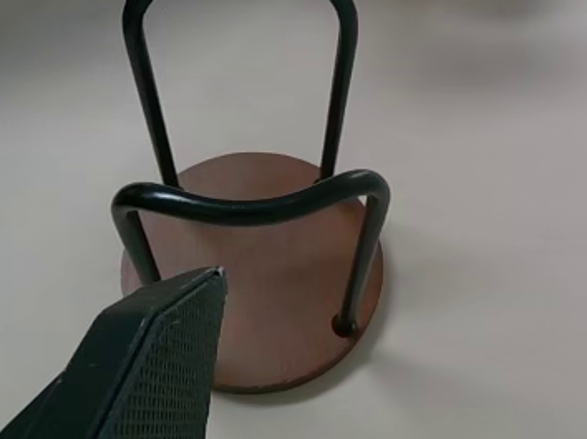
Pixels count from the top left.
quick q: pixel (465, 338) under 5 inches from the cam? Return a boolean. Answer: False
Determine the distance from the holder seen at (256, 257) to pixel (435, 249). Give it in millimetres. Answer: It's about 78 millimetres.
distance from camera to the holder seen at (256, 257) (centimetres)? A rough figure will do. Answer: Its depth is about 27 centimetres.
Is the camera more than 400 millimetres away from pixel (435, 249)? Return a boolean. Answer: False
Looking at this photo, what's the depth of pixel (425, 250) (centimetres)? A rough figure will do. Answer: 28 centimetres or so.
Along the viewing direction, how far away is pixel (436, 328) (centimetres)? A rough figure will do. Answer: Approximately 26 centimetres.
